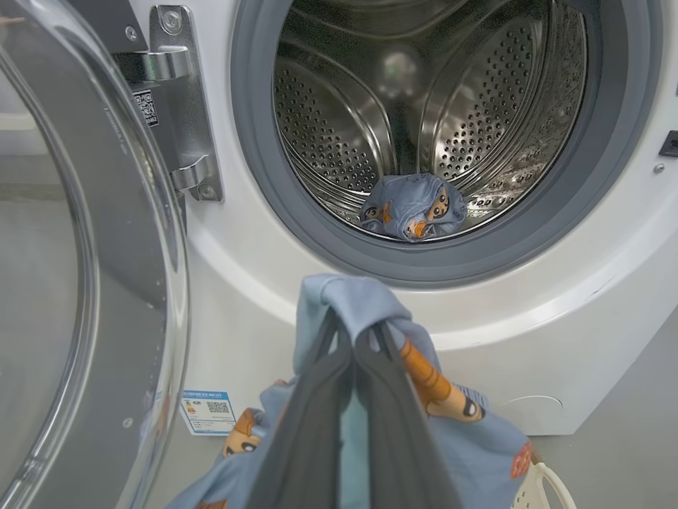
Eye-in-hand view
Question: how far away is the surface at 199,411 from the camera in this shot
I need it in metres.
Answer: around 0.456 m

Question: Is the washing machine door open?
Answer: Yes, the round door is swung open to the left.

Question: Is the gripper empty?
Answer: No, it's holding fabric.

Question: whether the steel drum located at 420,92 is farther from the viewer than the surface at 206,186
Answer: yes

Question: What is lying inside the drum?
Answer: A bunched-up blue cloth with an orange cartoon print is in the drum.

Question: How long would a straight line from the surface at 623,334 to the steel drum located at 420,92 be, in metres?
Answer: around 0.426 m

